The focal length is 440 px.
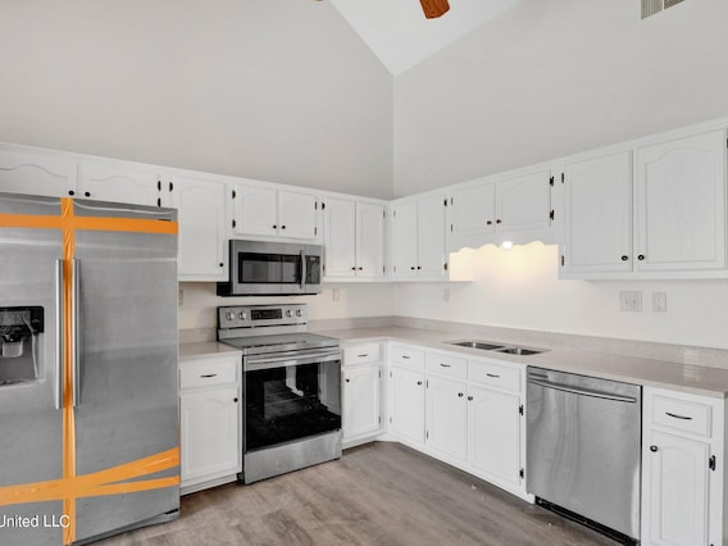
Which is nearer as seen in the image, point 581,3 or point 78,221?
point 78,221

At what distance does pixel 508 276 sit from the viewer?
365 cm

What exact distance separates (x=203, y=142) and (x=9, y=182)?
55.5 inches

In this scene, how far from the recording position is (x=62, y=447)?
234 centimetres

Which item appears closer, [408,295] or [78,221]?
[78,221]

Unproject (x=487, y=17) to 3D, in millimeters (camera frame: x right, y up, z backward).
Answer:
(1087, 2244, -3879)

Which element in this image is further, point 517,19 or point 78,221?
point 517,19

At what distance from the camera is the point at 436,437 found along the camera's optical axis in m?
3.45

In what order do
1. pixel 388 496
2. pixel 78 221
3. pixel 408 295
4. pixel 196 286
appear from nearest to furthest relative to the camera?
pixel 78 221
pixel 388 496
pixel 196 286
pixel 408 295

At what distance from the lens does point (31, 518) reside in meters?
2.27

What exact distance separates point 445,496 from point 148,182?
2924 millimetres

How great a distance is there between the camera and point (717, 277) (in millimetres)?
2263

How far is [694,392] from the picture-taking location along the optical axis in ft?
6.80

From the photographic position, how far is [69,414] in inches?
92.8

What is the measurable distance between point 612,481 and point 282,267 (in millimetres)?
2639

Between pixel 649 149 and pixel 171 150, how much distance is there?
10.9ft

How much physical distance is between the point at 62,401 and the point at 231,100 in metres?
2.69

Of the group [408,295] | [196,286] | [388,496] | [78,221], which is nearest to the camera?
[78,221]

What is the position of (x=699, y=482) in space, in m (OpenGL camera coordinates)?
(1.58, -0.99, -2.08)

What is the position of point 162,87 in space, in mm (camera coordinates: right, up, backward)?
(-1590, 1459, -3507)

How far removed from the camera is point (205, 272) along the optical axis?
328cm

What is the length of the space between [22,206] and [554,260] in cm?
335

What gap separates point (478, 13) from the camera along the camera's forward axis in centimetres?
390
